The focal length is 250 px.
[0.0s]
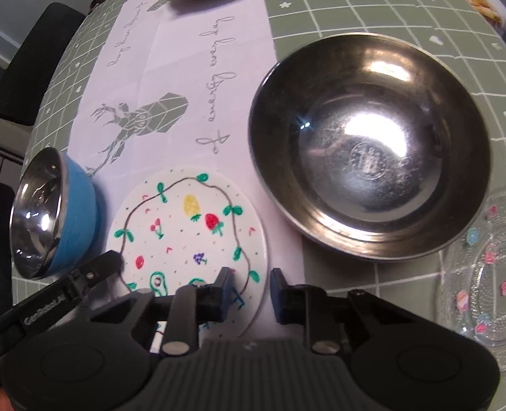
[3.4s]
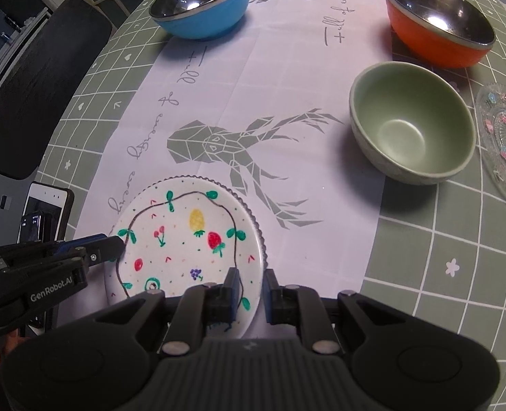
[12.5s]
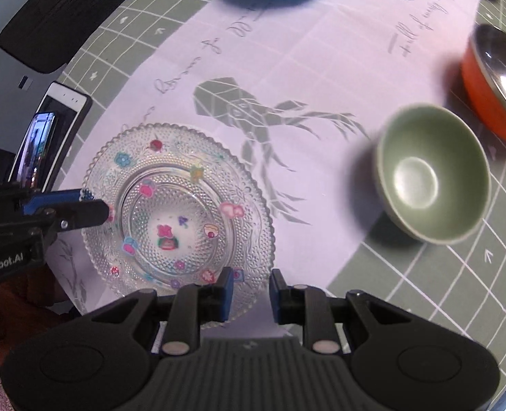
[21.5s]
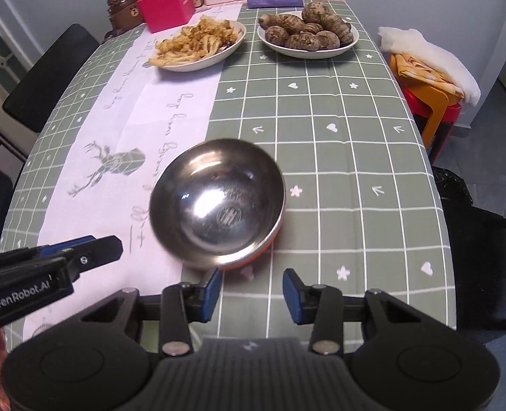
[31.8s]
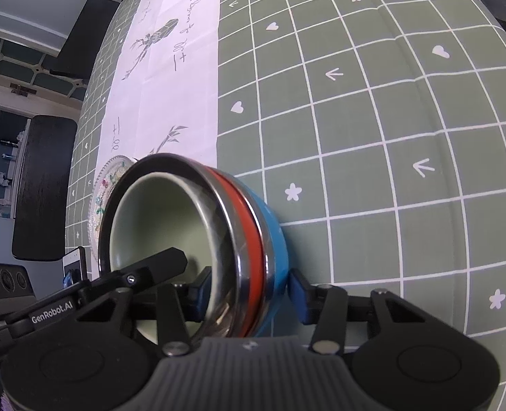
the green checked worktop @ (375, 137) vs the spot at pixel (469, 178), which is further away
The green checked worktop @ (375, 137), it's more distant.
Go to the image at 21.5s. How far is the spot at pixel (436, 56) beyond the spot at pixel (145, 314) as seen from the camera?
Looks like 0.466 metres.
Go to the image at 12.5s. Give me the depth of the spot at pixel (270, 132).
Estimated at 0.216 metres.
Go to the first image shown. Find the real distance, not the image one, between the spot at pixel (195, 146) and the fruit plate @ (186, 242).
Roughly 0.085 metres in a straight line.
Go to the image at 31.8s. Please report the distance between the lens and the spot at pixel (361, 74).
It's 0.179 metres away.
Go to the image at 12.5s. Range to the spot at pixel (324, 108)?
0.211 metres from the camera.
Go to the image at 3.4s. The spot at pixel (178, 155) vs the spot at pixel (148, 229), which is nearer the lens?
The spot at pixel (148, 229), it seems.
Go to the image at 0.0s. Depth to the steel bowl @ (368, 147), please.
Roughly 0.136 metres.
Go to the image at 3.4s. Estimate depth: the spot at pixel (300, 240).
0.192 metres or so.
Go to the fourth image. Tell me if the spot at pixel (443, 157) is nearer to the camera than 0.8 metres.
nope
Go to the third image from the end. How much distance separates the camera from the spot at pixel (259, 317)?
Looks like 0.199 metres.
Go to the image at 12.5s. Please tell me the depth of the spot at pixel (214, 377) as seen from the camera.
It's roughly 0.046 metres from the lens.
